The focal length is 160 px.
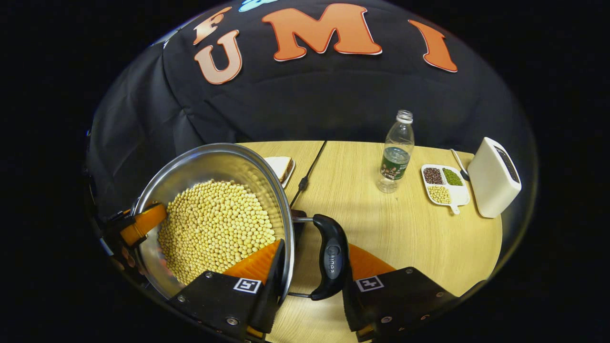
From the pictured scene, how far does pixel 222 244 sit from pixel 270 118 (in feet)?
1.925

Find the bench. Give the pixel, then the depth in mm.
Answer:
(404, 229), 267 mm

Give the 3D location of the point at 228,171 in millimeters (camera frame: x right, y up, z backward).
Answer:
(-108, 7, -194)

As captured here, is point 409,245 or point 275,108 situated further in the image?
point 275,108

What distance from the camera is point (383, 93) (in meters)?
0.394

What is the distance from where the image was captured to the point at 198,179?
0.662 feet

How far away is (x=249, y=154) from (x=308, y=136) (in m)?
0.524

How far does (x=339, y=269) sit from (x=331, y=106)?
550mm

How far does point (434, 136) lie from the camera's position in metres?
0.443

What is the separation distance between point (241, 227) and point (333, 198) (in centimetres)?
25.6

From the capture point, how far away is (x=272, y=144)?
629mm

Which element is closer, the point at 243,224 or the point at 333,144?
the point at 243,224

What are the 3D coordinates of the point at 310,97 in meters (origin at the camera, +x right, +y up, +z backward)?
(0.016, 0.317, -0.484)

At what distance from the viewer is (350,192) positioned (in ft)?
1.241

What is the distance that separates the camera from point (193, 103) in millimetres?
562

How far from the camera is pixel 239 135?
0.728 metres

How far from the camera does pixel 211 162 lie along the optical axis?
0.187 m

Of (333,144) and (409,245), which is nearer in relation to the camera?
(409,245)
